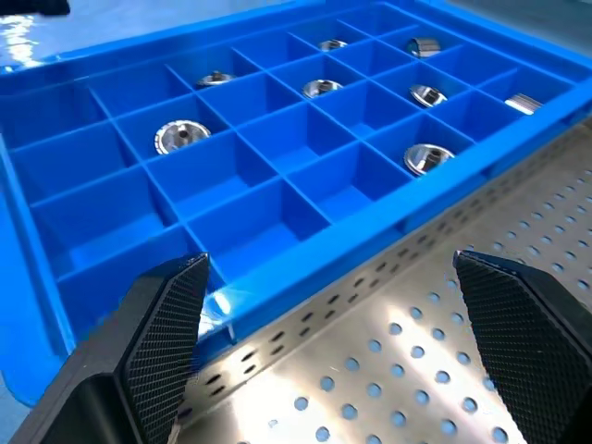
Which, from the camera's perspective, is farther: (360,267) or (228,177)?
(228,177)

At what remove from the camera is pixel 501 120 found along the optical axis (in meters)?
0.260

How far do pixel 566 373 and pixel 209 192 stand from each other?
21.4cm

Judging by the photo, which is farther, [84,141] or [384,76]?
[384,76]

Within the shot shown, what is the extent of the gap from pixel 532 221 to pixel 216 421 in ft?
0.753

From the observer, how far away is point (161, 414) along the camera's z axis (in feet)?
0.228

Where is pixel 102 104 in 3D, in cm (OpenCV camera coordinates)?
(-12.8, -7.9, 24.9)

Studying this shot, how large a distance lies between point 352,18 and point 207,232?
27.6 cm

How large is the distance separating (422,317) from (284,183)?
104 millimetres

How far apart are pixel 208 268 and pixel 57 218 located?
136 millimetres

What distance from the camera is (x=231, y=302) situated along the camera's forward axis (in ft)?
0.434

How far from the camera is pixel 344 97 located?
0.270 meters

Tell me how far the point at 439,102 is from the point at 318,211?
6.09 inches

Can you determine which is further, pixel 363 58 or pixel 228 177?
pixel 363 58

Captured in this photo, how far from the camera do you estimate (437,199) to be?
0.584ft

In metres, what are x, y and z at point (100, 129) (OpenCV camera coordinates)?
(-0.119, -0.057, 0.229)

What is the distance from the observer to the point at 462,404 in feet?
0.556

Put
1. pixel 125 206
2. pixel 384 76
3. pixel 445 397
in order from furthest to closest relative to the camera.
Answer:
pixel 384 76, pixel 125 206, pixel 445 397

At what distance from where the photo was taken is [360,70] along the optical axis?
1.059 ft

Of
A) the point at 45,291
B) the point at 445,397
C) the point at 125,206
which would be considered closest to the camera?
the point at 45,291

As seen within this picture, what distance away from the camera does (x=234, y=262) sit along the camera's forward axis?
0.690 ft

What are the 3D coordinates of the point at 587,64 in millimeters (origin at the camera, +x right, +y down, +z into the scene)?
(211, -111, 256)

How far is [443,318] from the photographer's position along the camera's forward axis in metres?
0.197
